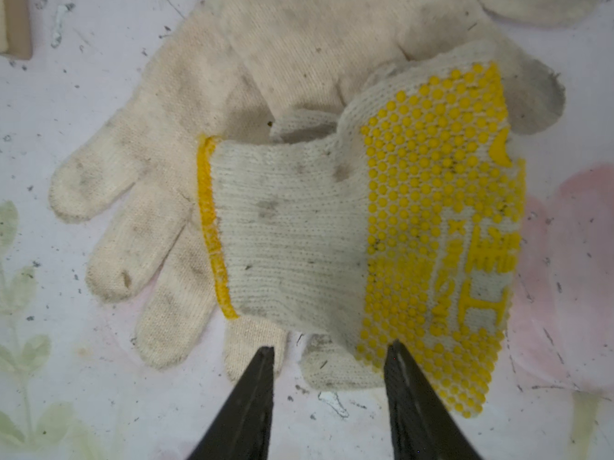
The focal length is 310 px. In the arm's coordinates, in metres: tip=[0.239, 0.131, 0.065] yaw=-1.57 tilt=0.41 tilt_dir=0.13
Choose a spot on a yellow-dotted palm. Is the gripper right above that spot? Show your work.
Yellow-dotted palm: at (360, 227)
Where the gripper would land: (332, 323)
Offset right in the picture ≈ 0.010 m
Offset up in the picture ≈ 0.036 m
Picture right, in the arm's axes = (cos(yaw), sin(yaw)) = (cos(-1.57), sin(-1.57)) = (0.001, -1.000)
Picture up, in the arm's axes = (-sin(yaw), cos(yaw)) = (1.000, 0.001)
Move = offset right × picture right + offset up × picture up = 0.010 × (0.001, -1.000) + 0.036 × (1.000, 0.001) = (0.036, -0.010) m
New position = tip + move = (0.239, 0.131) + (0.036, -0.010) = (0.275, 0.121) m
Distance to move = √(0.036² + (-0.010)²) = 0.037 m
Lined up (within 0.02 m)? 0.037 ≥ 0.02, so no
